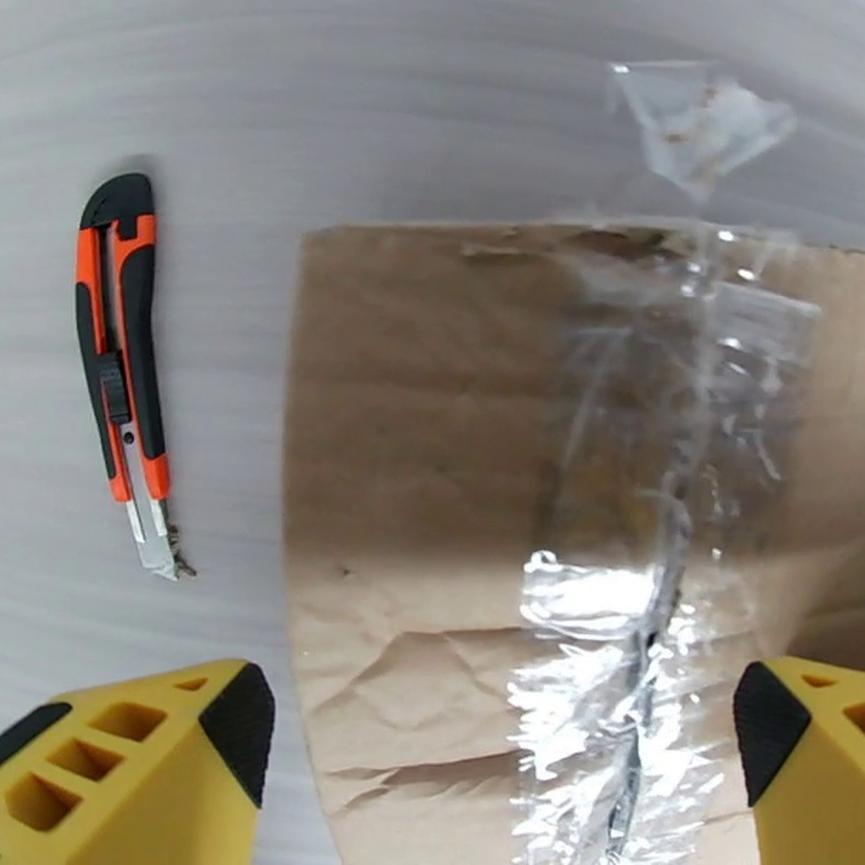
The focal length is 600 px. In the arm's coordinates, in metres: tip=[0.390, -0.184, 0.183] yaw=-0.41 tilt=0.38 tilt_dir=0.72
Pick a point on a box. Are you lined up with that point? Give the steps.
Box: pixel (434, 468)
Spot straight below the gripper: (486, 651)
Offset right in the picture ≈ -0.009 m
Offset up in the picture ≈ 0.038 m
Picture right, in the arm's axes = (cos(yaw), sin(yaw)) = (cos(-0.41), sin(-0.41)) = (0.917, -0.399)
Picture up, in the arm's axes = (-sin(yaw), cos(yaw)) = (0.399, 0.917)
Move = offset right × picture right + offset up × picture up = -0.009 × (0.917, -0.399) + 0.038 × (0.399, 0.917) = (0.007, 0.038) m
Goal = tip + move = (0.390, -0.184) + (0.007, 0.038) = (0.397, -0.146) m
Length of the move = √(0.007² + 0.038²) = 0.039 m
Lined up (within 0.02 m)? 0.039 ≥ 0.02, so no
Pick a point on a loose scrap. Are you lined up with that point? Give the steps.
Loose scrap: pixel (697, 123)
Spot straight below the gripper: (486, 651)
Offset right in the picture ≈ 0.130 m
Offset up in the picture ≈ 0.168 m
Picture right, in the arm's axes = (cos(yaw), sin(yaw)) = (cos(-0.41), sin(-0.41)) = (0.917, -0.399)
Picture up, in the arm's axes = (-sin(yaw), cos(yaw)) = (0.399, 0.917)
Move = offset right × picture right + offset up × picture up = 0.130 × (0.917, -0.399) + 0.168 × (0.399, 0.917) = (0.186, 0.102) m
Goal = tip + move = (0.390, -0.184) + (0.186, 0.102) = (0.576, -0.082) m
Length of the move = √(0.186² + 0.102²) = 0.212 m
Lined up (within 0.02 m)? 0.212 ≥ 0.02, so no
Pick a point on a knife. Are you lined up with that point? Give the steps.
Knife: pixel (123, 370)
Spot straight below the gripper: (486, 651)
Offset right in the picture ≈ -0.136 m
Offset up in the picture ≈ 0.049 m
Picture right, in the arm's axes = (cos(yaw), sin(yaw)) = (cos(-0.41), sin(-0.41)) = (0.917, -0.399)
Picture up, in the arm's axes = (-sin(yaw), cos(yaw)) = (0.399, 0.917)
Move = offset right × picture right + offset up × picture up = -0.136 × (0.917, -0.399) + 0.049 × (0.399, 0.917) = (-0.105, 0.099) m
Goal = tip + move = (0.390, -0.184) + (-0.105, 0.099) = (0.285, -0.085) m
Length of the move = √((-0.105)² + 0.099²) = 0.144 m
Lined up (within 0.02 m)? 0.144 ≥ 0.02, so no
